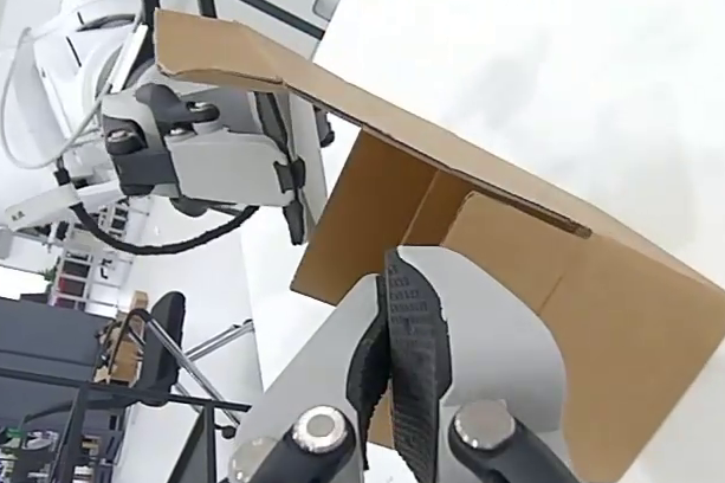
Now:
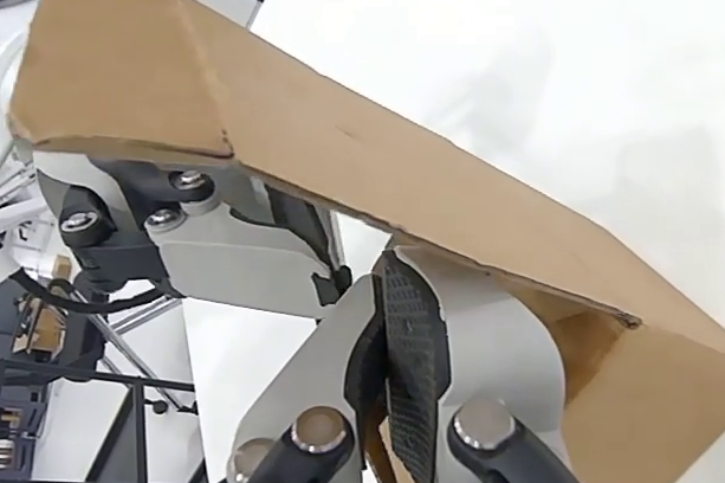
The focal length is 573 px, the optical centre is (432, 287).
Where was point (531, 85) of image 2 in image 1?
[560, 86]
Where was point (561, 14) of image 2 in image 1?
[584, 21]
